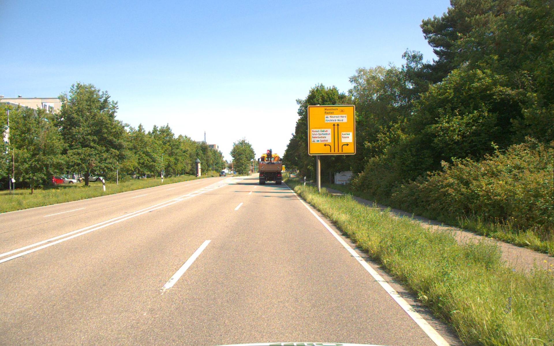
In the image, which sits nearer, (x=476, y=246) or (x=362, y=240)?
(x=476, y=246)

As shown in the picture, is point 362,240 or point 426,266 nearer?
point 426,266

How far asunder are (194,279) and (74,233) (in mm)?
5825

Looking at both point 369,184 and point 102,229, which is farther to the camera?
point 369,184

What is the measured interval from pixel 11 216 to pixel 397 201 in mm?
15673

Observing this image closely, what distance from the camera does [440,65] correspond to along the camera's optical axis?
35663mm

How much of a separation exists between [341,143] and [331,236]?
70.3 feet

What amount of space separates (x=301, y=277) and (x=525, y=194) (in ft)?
26.0

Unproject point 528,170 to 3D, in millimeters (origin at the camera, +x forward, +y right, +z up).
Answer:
(14080, 7470, -7)

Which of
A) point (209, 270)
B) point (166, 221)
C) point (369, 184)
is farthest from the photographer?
point (369, 184)

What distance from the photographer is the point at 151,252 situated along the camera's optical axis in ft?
27.7

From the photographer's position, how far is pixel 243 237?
10546 mm

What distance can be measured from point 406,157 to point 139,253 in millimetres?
16072

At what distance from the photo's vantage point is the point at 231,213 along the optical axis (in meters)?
16.3

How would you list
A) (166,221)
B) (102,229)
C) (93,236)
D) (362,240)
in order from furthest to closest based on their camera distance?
(166,221) > (102,229) > (93,236) > (362,240)

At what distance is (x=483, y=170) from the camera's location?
1466cm

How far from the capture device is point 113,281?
6457 millimetres

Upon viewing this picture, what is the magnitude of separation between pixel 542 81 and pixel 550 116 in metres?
2.56

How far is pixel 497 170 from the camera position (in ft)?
48.1

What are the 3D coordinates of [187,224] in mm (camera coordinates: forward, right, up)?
(13035, -2628, -1441)

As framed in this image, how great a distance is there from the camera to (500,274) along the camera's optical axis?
21.2 ft

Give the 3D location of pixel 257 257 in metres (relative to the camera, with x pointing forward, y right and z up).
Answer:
(8.15, -0.43, -1.45)

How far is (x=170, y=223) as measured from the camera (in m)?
13.3
